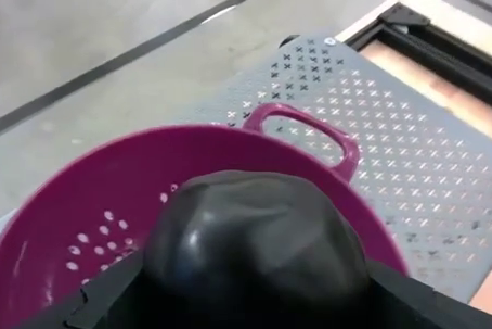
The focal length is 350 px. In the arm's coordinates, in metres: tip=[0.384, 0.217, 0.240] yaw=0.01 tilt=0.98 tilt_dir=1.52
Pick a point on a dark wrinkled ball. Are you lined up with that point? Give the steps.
Dark wrinkled ball: pixel (255, 276)
Going straight down, the gripper lands at: (245, 260)
Error right in the picture: about -0.004 m
Error up in the picture: about -0.020 m
Picture right, in the arm's axes = (cos(yaw), sin(yaw)) = (cos(0.01), sin(0.01)) = (1.000, 0.010)
Picture up, in the arm's axes = (-sin(yaw), cos(yaw)) = (-0.010, 1.000)
Move = error right * picture right + error up * picture up = -0.004 * (1.000, 0.010) + (-0.020) * (-0.010, 1.000) = (-0.004, -0.020) m
Goal = tip + move = (0.384, 0.217) + (-0.004, -0.020) = (0.380, 0.197) m
Distance to move = sqrt((-0.004)^2 + (-0.020)^2) = 0.02040 m
Lined up (within 0.02 m)? 0.02040 >= 0.02, so no
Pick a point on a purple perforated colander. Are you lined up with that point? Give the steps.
Purple perforated colander: pixel (80, 217)
Going straight down, the gripper lands at: (245, 260)
Error right in the picture: about -0.067 m
Error up in the picture: about 0.036 m
Picture right, in the arm's axes = (cos(yaw), sin(yaw)) = (cos(0.01), sin(0.01)) = (1.000, 0.010)
Picture up, in the arm's axes = (-sin(yaw), cos(yaw)) = (-0.010, 1.000)
Move = error right * picture right + error up * picture up = -0.067 * (1.000, 0.010) + 0.036 * (-0.010, 1.000) = (-0.067, 0.035) m
Goal = tip + move = (0.384, 0.217) + (-0.067, 0.035) = (0.317, 0.252) m
Distance to move = sqrt((-0.067)^2 + 0.035^2) = 0.076 m
Lined up (within 0.02 m)? 0.076 >= 0.02, so no
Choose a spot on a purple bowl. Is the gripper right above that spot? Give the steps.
Purple bowl: pixel (59, 227)
Going straight down, the gripper lands at: (245, 260)
Error right in the picture: about -0.074 m
Error up in the picture: about 0.029 m
Picture right, in the arm's axes = (cos(yaw), sin(yaw)) = (cos(0.01), sin(0.01)) = (1.000, 0.010)
Picture up, in the arm's axes = (-sin(yaw), cos(yaw)) = (-0.010, 1.000)
Move = error right * picture right + error up * picture up = -0.074 * (1.000, 0.010) + 0.029 * (-0.010, 1.000) = (-0.074, 0.028) m
Goal = tip + move = (0.384, 0.217) + (-0.074, 0.028) = (0.310, 0.245) m
Distance to move = sqrt((-0.074)^2 + 0.028^2) = 0.079 m
Lined up (within 0.02 m)? 0.079 >= 0.02, so no
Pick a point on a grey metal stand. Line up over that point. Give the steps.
Grey metal stand: pixel (427, 163)
Going straight down, the gripper lands at: (245, 260)
Error right in the picture: about 0.145 m
Error up in the picture: about 0.114 m
Picture right, in the arm's axes = (cos(yaw), sin(yaw)) = (cos(0.01), sin(0.01)) = (1.000, 0.010)
Picture up, in the arm's axes = (-sin(yaw), cos(yaw)) = (-0.010, 1.000)
Move = error right * picture right + error up * picture up = 0.145 * (1.000, 0.010) + 0.114 * (-0.010, 1.000) = (0.144, 0.115) m
Goal = tip + move = (0.384, 0.217) + (0.144, 0.115) = (0.528, 0.332) m
Distance to move = sqrt(0.144^2 + 0.115^2) = 0.184 m
Lined up already (within 0.02 m)? 0.184 >= 0.02, so no
